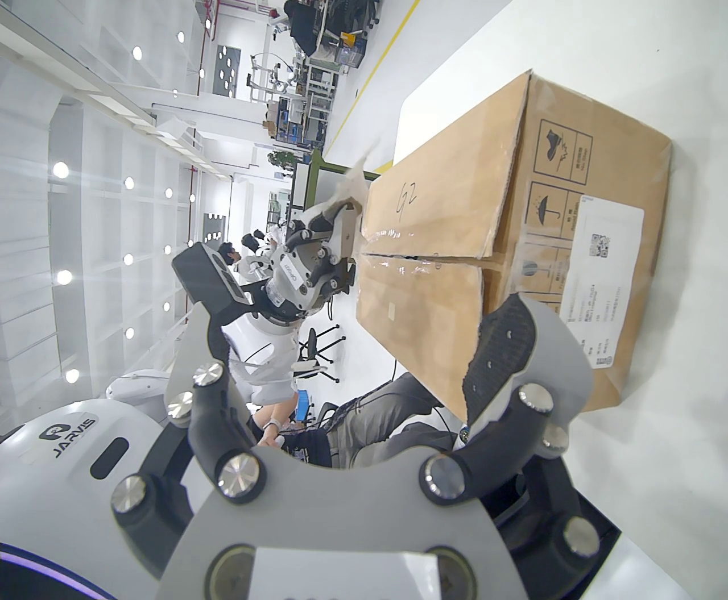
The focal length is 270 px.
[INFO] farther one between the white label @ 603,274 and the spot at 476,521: The white label @ 603,274.
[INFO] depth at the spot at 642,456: 0.205 meters.
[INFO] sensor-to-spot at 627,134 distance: 0.178 meters.
